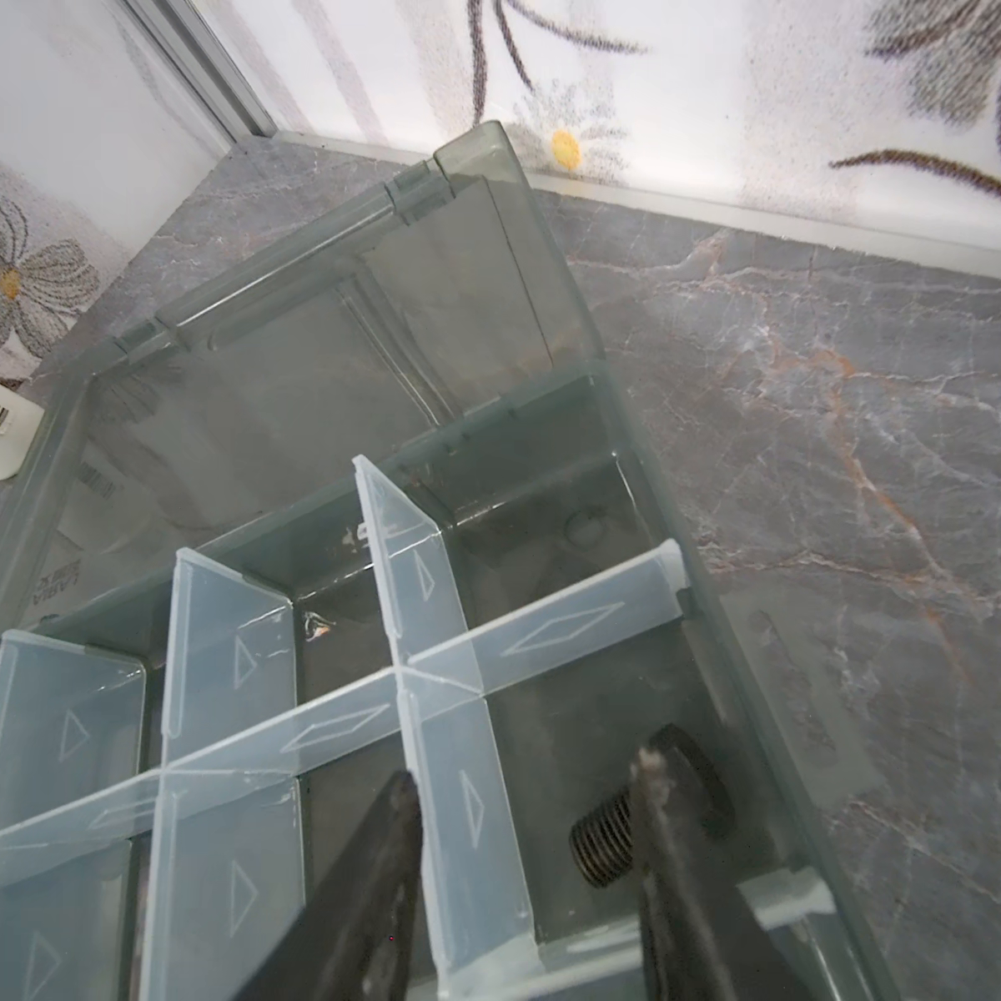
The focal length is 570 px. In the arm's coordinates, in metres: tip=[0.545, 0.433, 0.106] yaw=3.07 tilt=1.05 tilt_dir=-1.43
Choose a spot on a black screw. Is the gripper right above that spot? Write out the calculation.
Black screw: at (598, 839)
Spot straight below the gripper: (601, 818)
Offset right in the picture: about -0.002 m
Offset up in the picture: about -0.004 m
Picture right, in the arm's axes = (cos(yaw), sin(yaw)) = (cos(3.07), sin(3.07)) = (-0.997, 0.072)
Picture up, in the arm's axes = (-sin(yaw), cos(yaw)) = (-0.072, -0.997)
Move = offset right * picture right + offset up * picture up = -0.002 * (-0.997, 0.072) + (-0.004) * (-0.072, -0.997) = (0.002, 0.004) m
Goal = tip + move = (0.545, 0.433) + (0.002, 0.004) = (0.547, 0.437) m
Distance to move = sqrt(0.002^2 + 0.004^2) = 0.004 m
Lined up (within 0.02 m)? 0.004 < 0.02, so yes
